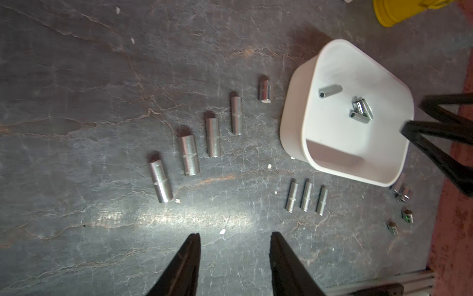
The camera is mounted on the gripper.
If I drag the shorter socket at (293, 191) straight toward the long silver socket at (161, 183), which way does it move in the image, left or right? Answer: left
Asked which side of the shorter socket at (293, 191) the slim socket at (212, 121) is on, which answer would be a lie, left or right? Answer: right
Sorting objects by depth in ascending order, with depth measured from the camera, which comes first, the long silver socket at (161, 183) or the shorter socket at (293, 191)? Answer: the long silver socket
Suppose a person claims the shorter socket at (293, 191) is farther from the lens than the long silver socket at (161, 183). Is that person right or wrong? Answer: right
